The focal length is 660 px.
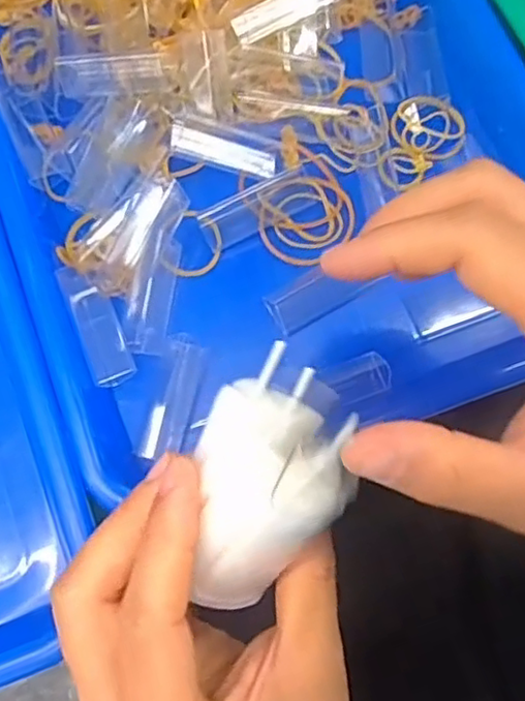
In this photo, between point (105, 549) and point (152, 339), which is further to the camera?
point (152, 339)

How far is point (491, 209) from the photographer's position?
0.17 m

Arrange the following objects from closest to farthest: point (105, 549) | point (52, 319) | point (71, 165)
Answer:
point (105, 549)
point (52, 319)
point (71, 165)

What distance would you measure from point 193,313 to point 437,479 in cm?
16.1

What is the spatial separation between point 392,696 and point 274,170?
25.7 centimetres

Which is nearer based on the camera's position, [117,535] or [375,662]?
[117,535]

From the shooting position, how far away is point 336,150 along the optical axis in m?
0.32

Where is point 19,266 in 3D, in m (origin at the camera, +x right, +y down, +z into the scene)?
(-0.104, -0.036, 0.279)

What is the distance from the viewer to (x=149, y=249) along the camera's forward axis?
0.994 ft

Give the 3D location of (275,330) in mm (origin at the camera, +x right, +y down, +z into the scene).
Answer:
(6, -9, 297)

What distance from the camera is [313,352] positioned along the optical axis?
0.30 meters

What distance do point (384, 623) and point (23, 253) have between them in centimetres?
24.4

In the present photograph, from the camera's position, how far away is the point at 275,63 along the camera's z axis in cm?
32.7

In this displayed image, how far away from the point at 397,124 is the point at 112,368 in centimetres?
18.3

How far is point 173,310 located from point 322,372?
74mm

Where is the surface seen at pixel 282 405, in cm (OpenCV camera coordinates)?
(0.6, 1.6, 19.1)

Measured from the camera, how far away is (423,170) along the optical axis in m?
0.32

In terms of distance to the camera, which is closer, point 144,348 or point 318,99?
point 144,348

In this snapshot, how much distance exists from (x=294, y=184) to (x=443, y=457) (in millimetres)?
182

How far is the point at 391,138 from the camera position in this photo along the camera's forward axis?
1.066 ft

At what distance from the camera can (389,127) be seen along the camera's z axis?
32.6cm

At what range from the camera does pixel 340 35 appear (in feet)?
1.10

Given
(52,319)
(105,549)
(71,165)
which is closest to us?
(105,549)
